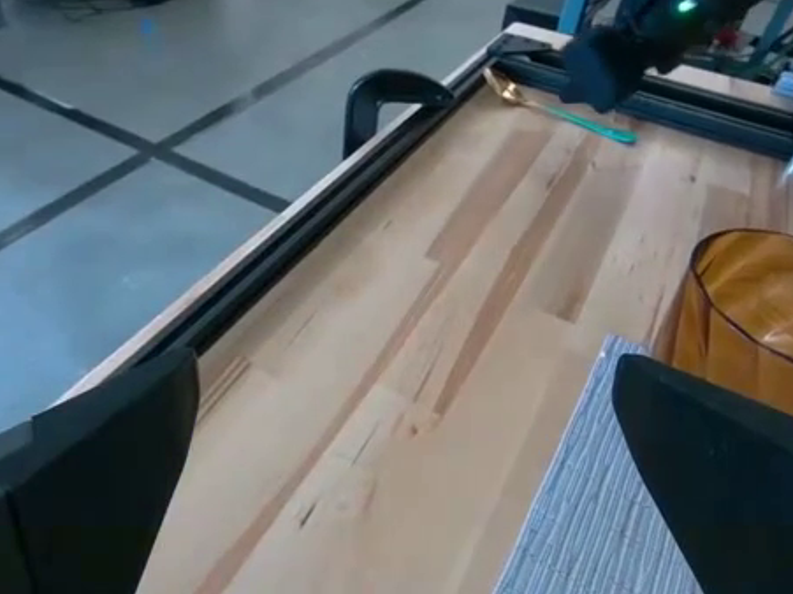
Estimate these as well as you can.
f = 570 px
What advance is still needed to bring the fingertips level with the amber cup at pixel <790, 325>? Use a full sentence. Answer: The along-axis distance from the fingertips to the amber cup at pixel <790, 325> works out to 0.165 m.
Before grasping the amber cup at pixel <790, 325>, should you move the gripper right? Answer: Yes.
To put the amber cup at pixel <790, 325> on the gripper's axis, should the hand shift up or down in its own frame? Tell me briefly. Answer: It's down in the gripper's frame.
